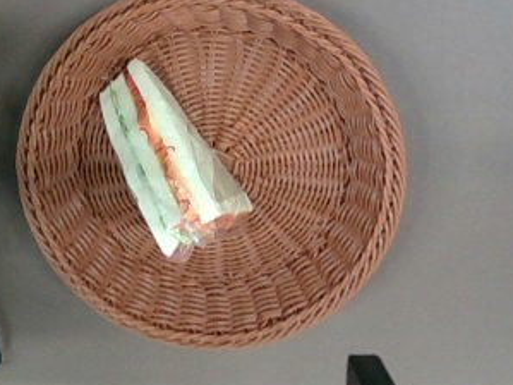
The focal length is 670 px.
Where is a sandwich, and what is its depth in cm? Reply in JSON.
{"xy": [187, 195], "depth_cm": 44.0}
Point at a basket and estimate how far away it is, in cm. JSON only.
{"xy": [275, 85], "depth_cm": 51.6}
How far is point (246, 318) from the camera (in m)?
0.552
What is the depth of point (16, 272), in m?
0.595
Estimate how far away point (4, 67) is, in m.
0.538
